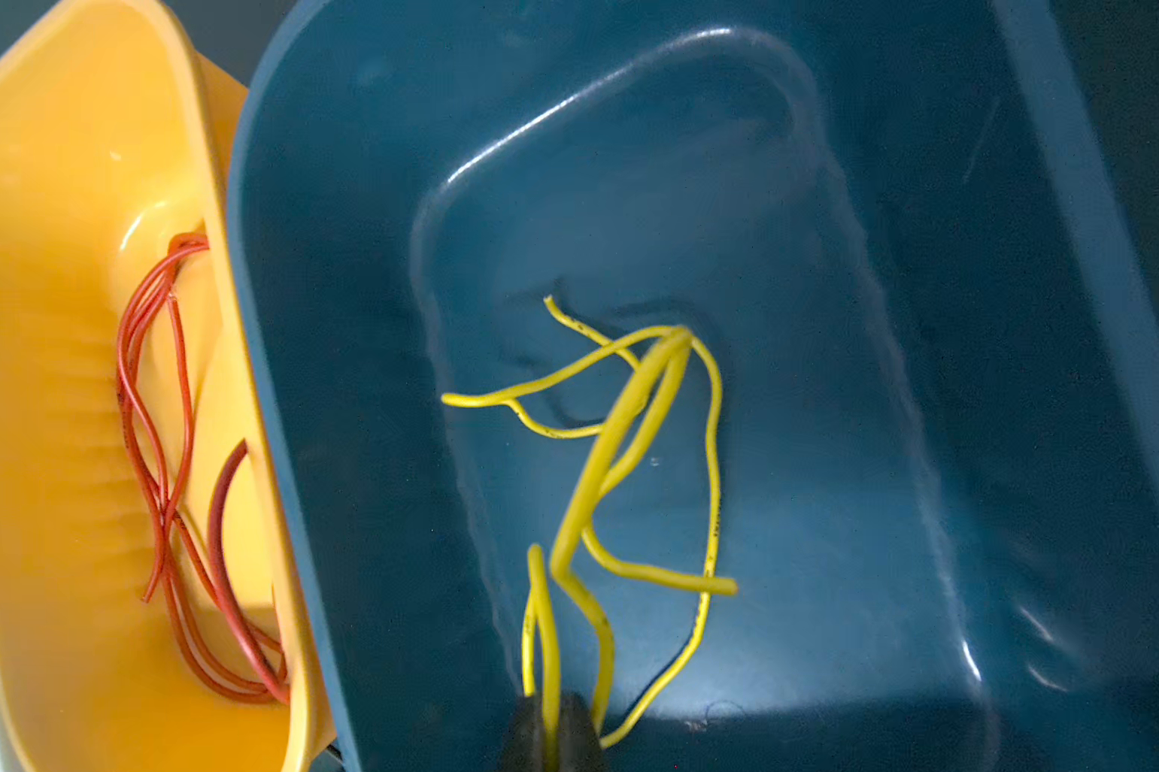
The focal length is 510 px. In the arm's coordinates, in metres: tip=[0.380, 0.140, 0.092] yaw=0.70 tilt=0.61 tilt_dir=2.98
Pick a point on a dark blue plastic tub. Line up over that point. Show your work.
Dark blue plastic tub: at (950, 715)
Where the gripper would land: (639, 600)
Error right in the image: about 0.080 m
Error up in the image: about -0.018 m
Image right, in the arm's axes = (cos(yaw), sin(yaw)) = (cos(0.70), sin(0.70)) = (0.765, 0.644)
Image up, in the arm's axes = (-sin(yaw), cos(yaw)) = (-0.644, 0.765)
Move = error right * image right + error up * image up = 0.080 * (0.765, 0.644) + (-0.018) * (-0.644, 0.765) = (0.073, 0.038) m
Goal = tip + move = (0.380, 0.140) + (0.073, 0.038) = (0.453, 0.178) m
Length of the move = sqrt(0.073^2 + 0.038^2) = 0.082 m
Lined up before moving (within 0.02 m)? 0.082 >= 0.02, so no
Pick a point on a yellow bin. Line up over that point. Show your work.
Yellow bin: at (83, 148)
Where the gripper would land: (639, 600)
Error right in the image: about -0.215 m
Error up in the image: about 0.156 m
Image right, in the arm's axes = (cos(yaw), sin(yaw)) = (cos(0.70), sin(0.70)) = (0.765, 0.644)
Image up, in the arm's axes = (-sin(yaw), cos(yaw)) = (-0.644, 0.765)
Move = error right * image right + error up * image up = -0.215 * (0.765, 0.644) + 0.156 * (-0.644, 0.765) = (-0.265, -0.019) m
Goal = tip + move = (0.380, 0.140) + (-0.265, -0.019) = (0.115, 0.121) m
Length of the move = sqrt((-0.265)^2 + (-0.019)^2) = 0.266 m
Lined up before moving (within 0.02 m)? 0.266 >= 0.02, so no
